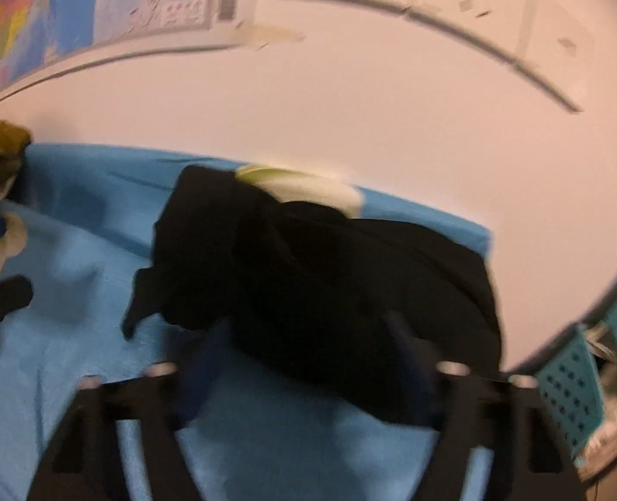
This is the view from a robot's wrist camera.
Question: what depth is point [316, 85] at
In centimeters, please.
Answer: About 17.9 cm from the camera.

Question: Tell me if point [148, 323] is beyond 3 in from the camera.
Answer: yes

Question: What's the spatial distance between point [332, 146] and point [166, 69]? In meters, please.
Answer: It's about 0.164 m.

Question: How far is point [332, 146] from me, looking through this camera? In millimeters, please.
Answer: The depth is 212 mm.

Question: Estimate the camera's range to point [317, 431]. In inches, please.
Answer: Estimated at 4.3 in.

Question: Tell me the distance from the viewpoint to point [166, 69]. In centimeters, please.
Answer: Roughly 17.3 cm from the viewpoint.

